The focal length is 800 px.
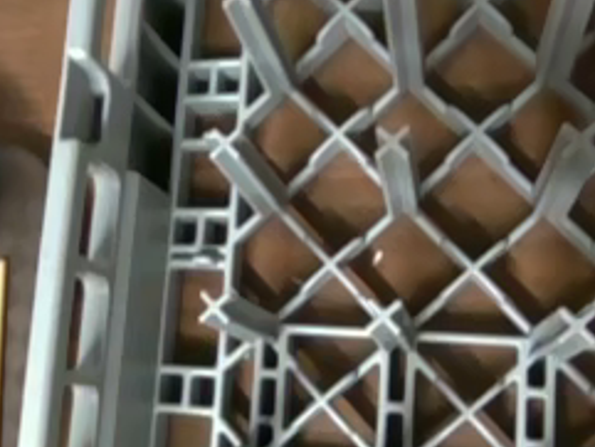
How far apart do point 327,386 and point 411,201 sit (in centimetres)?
8.0

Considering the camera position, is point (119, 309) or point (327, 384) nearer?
point (119, 309)

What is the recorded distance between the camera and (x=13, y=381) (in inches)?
13.64

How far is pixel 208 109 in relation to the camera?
0.35m

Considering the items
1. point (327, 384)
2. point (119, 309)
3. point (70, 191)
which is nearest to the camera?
point (70, 191)

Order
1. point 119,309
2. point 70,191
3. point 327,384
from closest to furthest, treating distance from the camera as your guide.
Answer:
1. point 70,191
2. point 119,309
3. point 327,384

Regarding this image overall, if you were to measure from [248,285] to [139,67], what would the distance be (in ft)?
0.33

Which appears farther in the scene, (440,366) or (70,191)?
(440,366)

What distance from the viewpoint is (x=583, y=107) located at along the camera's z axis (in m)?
0.33

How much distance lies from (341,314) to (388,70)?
10.3 centimetres

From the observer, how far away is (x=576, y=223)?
32.2cm

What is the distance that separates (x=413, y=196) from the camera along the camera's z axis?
295 millimetres

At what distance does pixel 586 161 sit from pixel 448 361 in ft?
0.33

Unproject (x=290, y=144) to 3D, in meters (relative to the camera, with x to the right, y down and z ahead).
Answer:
(-0.005, -0.033, 0.348)

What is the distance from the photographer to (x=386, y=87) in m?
0.35

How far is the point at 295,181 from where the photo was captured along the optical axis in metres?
0.34

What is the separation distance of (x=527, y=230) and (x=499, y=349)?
46mm

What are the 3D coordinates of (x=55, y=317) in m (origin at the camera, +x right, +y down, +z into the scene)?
(-0.079, 0.030, 0.251)

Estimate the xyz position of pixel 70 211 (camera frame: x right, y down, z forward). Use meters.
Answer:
(-0.076, -0.004, 0.260)

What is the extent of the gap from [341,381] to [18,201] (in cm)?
17.5

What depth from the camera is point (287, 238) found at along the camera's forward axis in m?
0.34

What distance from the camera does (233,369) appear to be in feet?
1.06

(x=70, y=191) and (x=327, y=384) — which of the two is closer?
(x=70, y=191)
